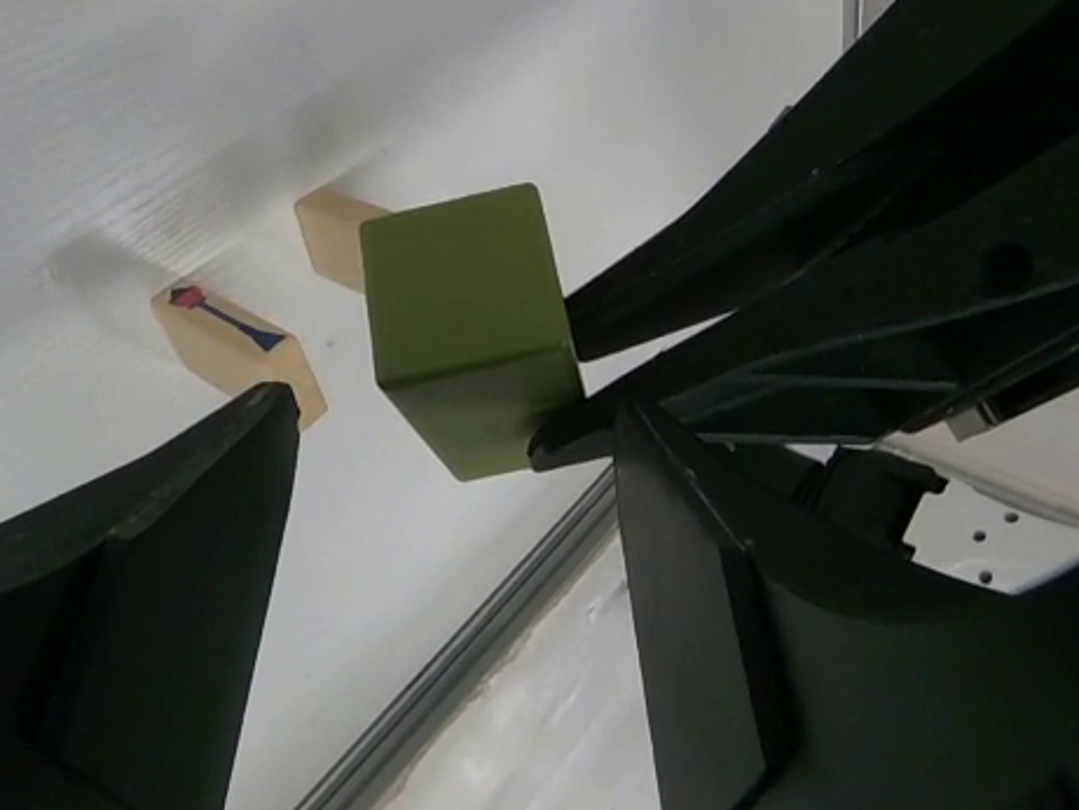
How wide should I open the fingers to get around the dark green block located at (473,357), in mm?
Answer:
I'd say 30 millimetres.
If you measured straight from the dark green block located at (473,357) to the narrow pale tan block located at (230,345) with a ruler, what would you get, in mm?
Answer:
They're about 137 millimetres apart.
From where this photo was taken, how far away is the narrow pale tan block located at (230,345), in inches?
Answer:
Maybe 10.1 inches.
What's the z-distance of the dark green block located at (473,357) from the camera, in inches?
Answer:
Roughly 5.4 inches from the viewpoint.
